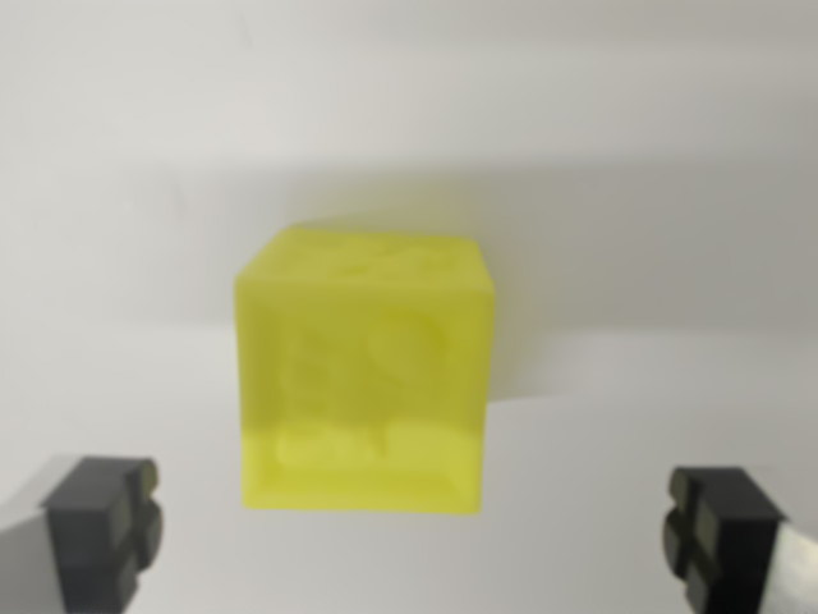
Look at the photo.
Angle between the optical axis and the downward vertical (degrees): 17
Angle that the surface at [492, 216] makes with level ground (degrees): 0
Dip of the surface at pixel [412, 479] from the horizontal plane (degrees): 24
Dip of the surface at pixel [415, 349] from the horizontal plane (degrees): 3
